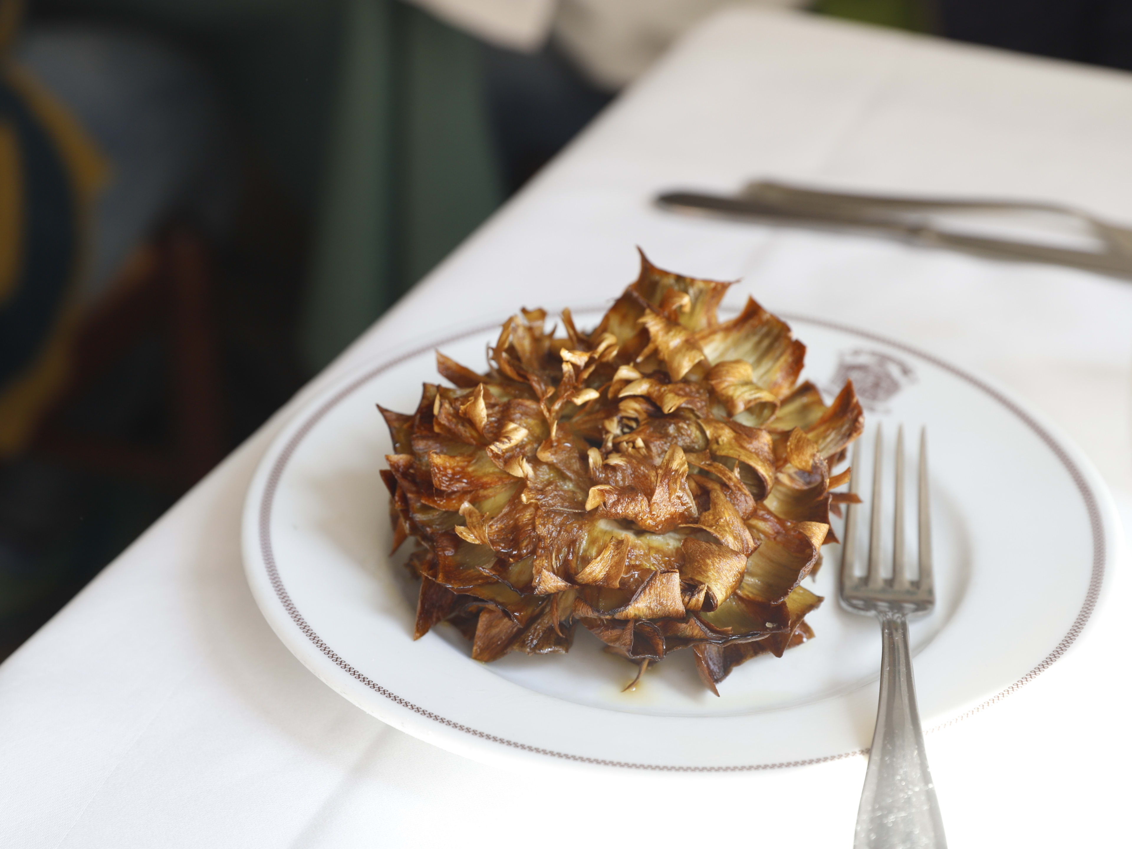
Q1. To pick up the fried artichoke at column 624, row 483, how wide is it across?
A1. Best guess: 111 millimeters.

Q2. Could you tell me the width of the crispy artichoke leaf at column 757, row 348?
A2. Probably around 24 millimeters.

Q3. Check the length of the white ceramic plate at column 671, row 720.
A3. Estimated 206 millimeters.

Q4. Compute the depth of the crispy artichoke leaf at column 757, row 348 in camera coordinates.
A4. I'd estimate 409 millimeters.

